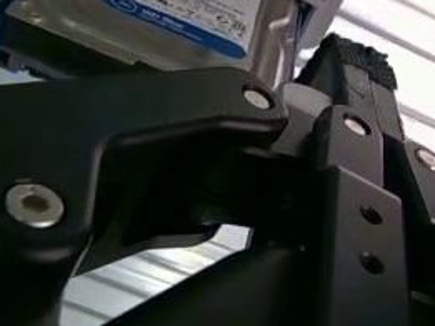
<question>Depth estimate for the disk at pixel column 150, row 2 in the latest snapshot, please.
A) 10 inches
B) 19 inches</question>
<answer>A)</answer>
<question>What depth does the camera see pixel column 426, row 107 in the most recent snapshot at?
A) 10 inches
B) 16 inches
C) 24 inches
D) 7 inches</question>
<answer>B)</answer>
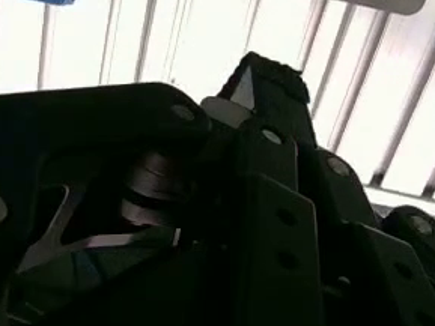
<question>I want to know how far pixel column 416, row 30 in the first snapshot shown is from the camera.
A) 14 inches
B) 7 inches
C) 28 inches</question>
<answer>A)</answer>
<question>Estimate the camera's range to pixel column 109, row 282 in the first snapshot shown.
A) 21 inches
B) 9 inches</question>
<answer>A)</answer>
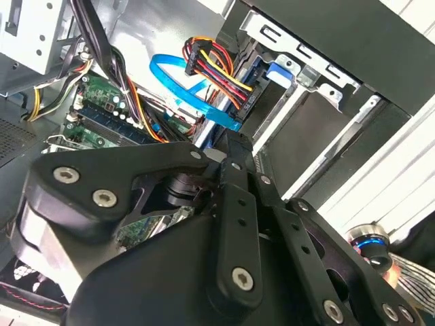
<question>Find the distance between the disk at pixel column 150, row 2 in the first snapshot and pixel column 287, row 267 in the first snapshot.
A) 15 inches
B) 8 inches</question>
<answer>B)</answer>
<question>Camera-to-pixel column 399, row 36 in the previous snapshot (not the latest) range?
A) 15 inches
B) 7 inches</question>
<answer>A)</answer>
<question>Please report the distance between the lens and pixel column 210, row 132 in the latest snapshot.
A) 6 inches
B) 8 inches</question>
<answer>B)</answer>
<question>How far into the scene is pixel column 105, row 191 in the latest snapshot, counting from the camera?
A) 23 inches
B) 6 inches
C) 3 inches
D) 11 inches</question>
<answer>C)</answer>
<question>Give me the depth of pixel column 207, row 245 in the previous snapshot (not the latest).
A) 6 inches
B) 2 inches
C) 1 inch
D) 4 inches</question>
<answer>D)</answer>
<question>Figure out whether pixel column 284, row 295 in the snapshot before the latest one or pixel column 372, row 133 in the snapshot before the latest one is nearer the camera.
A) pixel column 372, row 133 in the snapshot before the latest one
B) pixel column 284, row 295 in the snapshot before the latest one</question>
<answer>B)</answer>
